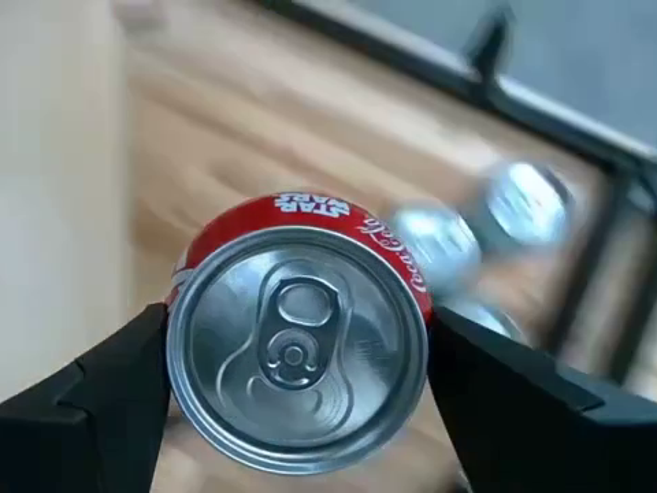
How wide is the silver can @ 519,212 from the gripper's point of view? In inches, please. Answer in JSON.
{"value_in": 2.7}
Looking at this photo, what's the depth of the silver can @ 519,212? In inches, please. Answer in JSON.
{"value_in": 11.1}
